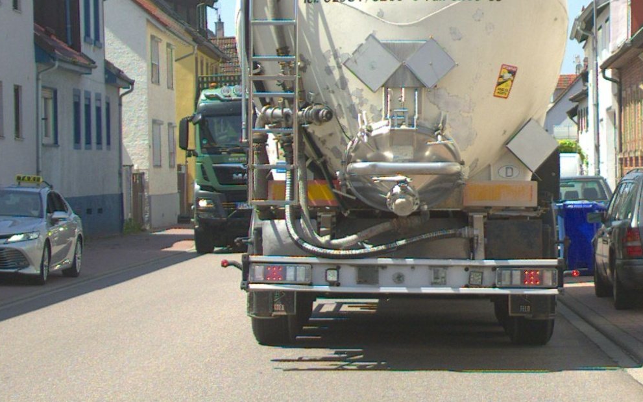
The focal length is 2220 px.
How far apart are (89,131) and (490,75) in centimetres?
3921

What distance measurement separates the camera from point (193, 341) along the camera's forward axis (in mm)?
19609

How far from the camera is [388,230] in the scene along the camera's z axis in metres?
16.4

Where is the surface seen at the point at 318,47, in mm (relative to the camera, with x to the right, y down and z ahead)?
(-25, -1097, 15950)

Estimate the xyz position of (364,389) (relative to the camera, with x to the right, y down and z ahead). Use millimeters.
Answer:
(292, 1250, 14849)

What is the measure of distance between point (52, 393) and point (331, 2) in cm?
338

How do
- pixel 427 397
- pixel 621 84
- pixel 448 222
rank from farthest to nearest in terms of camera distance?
pixel 621 84
pixel 448 222
pixel 427 397

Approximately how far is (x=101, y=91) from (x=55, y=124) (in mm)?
7101

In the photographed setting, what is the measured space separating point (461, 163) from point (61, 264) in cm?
1726

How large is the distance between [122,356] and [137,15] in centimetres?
5396

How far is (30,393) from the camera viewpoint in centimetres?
1501

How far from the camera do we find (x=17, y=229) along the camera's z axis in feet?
105

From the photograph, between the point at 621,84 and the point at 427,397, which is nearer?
the point at 427,397

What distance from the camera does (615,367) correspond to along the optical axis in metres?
16.6

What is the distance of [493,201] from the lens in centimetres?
1632

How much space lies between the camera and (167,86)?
7152cm

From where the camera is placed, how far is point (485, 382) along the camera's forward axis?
15.4m

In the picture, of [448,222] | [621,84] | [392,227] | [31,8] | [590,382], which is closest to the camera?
[590,382]

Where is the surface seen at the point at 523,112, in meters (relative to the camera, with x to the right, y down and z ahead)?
(1.47, -0.64, 16.16)

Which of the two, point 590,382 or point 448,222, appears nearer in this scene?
point 590,382

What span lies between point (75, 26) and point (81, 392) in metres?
41.8

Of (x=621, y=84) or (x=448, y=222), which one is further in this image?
(x=621, y=84)

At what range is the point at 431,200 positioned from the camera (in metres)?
15.8
